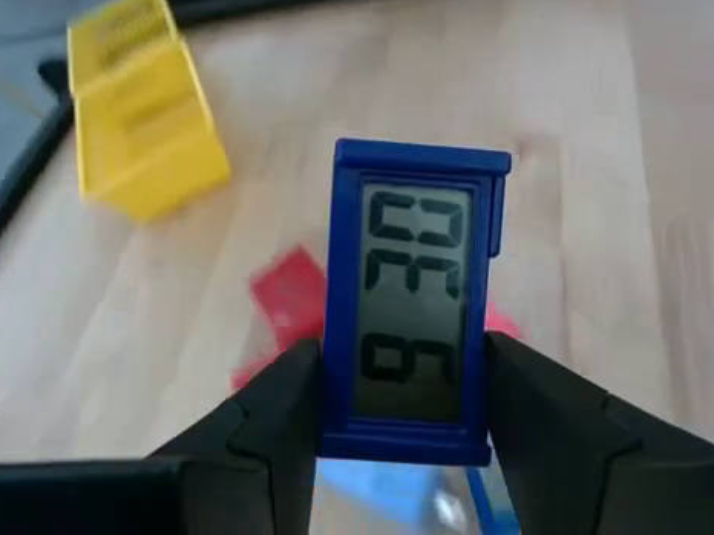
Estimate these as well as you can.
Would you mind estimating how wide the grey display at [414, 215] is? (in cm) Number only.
2.0
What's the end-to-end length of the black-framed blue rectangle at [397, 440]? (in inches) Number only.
2.3
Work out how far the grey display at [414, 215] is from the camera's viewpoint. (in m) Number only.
0.095
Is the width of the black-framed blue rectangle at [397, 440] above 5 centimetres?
nope
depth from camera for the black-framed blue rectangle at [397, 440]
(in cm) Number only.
9.1
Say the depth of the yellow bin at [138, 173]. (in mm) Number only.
363
